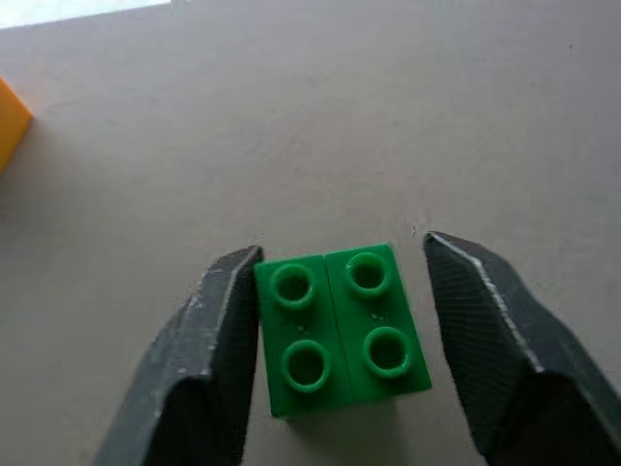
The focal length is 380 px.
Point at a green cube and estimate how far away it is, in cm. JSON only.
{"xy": [305, 358], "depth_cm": 8.1}
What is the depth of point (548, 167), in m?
0.13
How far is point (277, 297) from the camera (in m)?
0.09
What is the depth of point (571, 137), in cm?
13.6
